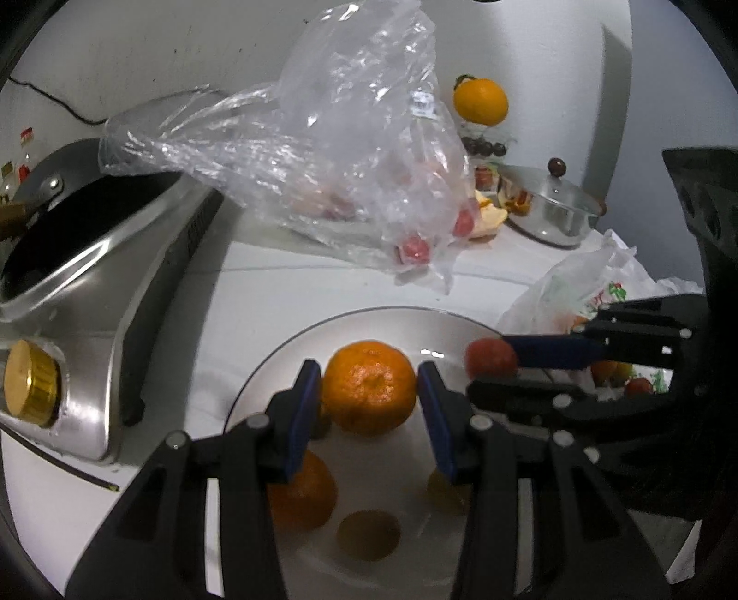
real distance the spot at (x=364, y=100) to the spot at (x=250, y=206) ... 13.6 cm
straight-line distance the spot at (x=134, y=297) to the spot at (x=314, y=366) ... 9.7 cm
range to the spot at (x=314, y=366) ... 11.1 cm
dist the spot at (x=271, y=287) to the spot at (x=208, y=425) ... 12.9 cm
